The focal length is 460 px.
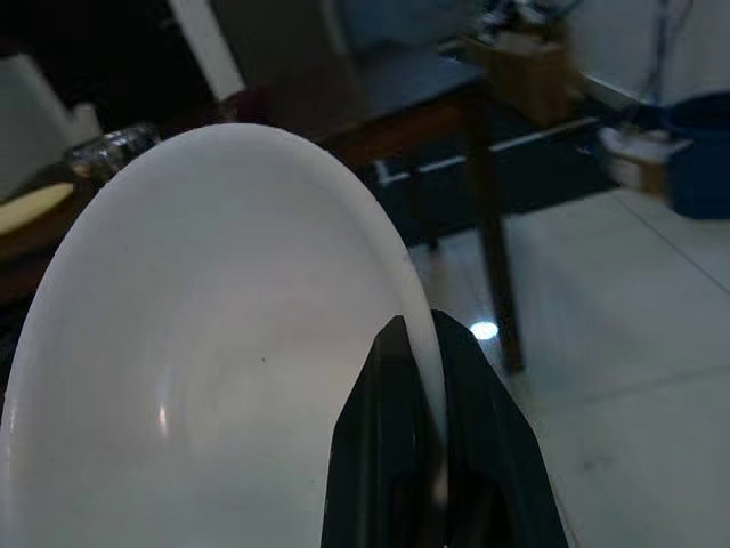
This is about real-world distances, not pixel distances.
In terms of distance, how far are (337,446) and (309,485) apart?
0.06 m

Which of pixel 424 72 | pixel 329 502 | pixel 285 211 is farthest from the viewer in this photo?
pixel 424 72

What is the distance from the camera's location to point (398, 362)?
77 millimetres

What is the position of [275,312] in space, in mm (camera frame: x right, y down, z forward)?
(-27, 14, 139)

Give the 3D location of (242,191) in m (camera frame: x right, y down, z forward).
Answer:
(-0.033, -0.020, 0.125)

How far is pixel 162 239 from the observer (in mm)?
140

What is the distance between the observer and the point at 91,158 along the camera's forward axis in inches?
31.87

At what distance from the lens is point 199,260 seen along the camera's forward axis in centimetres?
14.3

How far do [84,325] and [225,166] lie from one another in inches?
2.79

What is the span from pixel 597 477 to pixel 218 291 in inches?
35.29

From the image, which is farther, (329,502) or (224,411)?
(224,411)

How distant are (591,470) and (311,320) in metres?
0.89

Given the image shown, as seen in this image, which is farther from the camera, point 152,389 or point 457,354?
point 152,389

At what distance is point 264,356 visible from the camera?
0.14 metres

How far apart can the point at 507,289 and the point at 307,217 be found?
852mm

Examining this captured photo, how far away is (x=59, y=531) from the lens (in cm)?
13.1

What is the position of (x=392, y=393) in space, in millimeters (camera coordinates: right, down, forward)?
(4, 20, 72)

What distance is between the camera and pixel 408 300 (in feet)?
0.27

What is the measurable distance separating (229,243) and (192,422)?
5.7 cm

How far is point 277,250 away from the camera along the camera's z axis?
0.438 ft

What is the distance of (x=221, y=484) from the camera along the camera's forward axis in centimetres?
13.4

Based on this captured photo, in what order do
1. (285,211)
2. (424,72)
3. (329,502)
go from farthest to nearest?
(424,72) → (285,211) → (329,502)

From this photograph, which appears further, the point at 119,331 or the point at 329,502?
the point at 119,331
